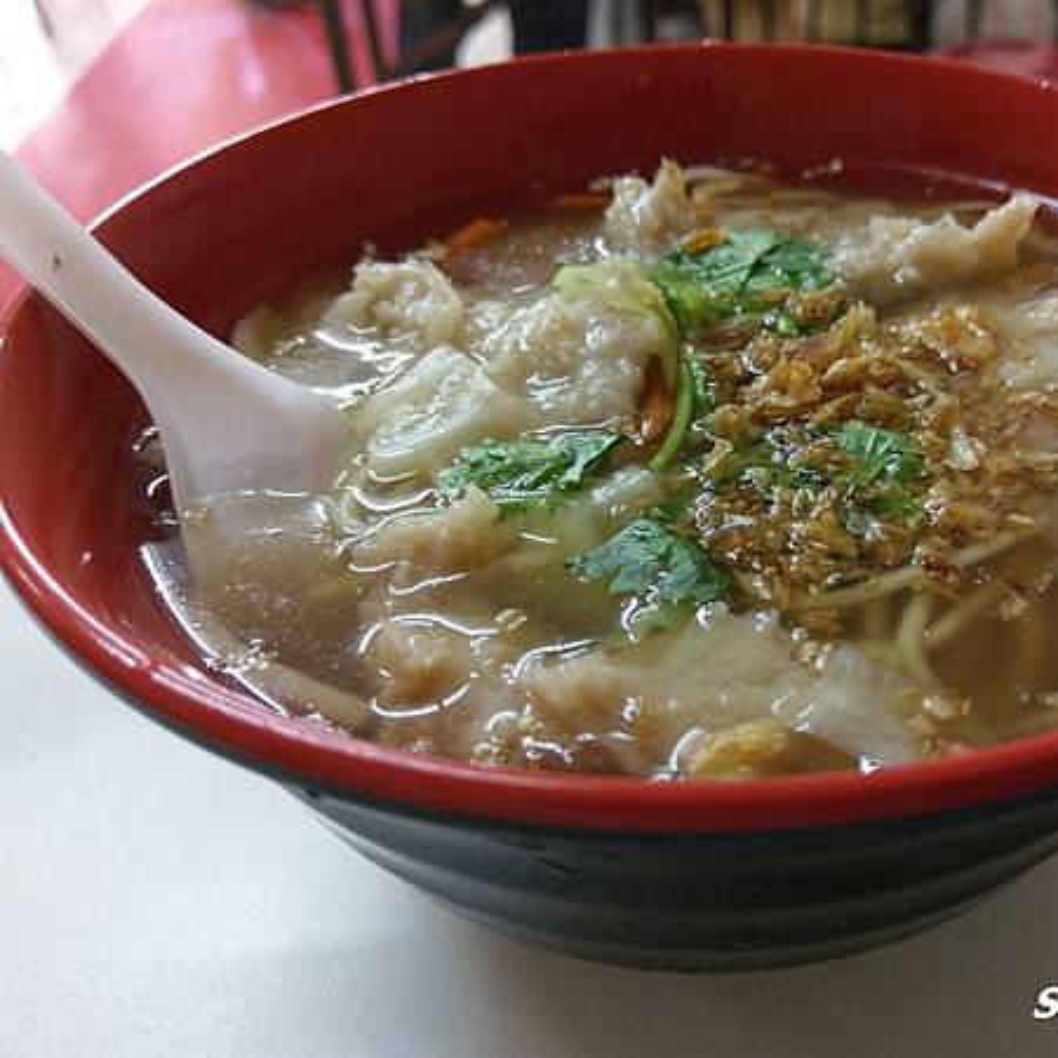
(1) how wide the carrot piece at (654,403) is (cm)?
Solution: 0.5 cm
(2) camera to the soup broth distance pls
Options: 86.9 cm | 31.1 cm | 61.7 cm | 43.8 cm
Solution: 31.1 cm
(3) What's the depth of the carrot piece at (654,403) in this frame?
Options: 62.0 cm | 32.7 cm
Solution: 32.7 cm
